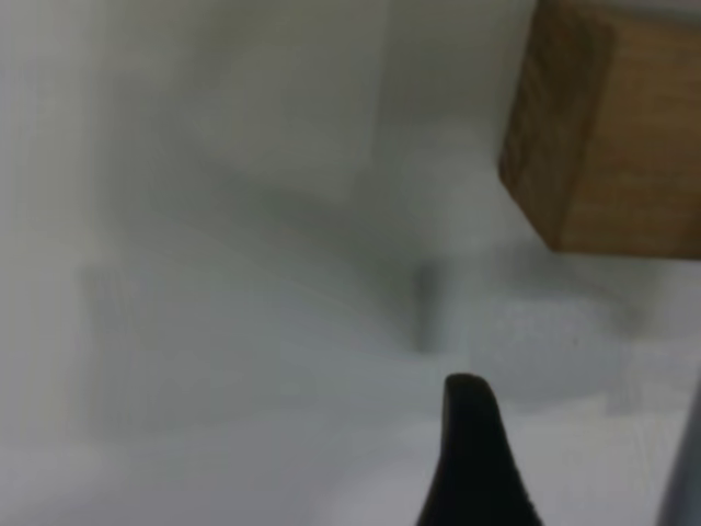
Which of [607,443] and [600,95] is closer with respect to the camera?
[600,95]

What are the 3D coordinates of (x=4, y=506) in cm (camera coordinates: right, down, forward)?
(-9.5, 6.4, 18.3)

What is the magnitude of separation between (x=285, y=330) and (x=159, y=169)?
0.048m

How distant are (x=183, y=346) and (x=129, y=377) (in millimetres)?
16

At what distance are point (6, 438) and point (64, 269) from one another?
5.3 cm

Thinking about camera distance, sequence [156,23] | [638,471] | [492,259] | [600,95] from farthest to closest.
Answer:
[638,471], [492,259], [156,23], [600,95]

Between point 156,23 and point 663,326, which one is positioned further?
point 663,326

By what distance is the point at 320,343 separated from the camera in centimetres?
16.7

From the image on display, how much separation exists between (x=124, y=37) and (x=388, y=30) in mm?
51

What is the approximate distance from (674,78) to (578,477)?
0.127m

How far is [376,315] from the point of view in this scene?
0.539ft

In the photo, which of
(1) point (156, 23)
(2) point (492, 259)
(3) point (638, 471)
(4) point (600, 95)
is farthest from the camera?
(3) point (638, 471)

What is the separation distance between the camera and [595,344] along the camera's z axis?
0.569 ft

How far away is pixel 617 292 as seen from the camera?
167 mm

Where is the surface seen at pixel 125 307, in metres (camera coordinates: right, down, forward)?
(-0.054, 0.009, 0.157)

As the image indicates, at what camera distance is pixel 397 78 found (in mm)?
138

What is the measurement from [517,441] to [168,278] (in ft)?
0.341

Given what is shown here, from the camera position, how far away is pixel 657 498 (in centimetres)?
20.2

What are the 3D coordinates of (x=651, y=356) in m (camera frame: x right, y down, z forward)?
(0.076, 0.022, 0.177)

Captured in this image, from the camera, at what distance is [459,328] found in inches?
6.61

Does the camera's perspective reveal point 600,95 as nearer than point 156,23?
Yes

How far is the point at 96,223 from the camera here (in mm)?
147

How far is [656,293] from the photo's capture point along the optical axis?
168 millimetres
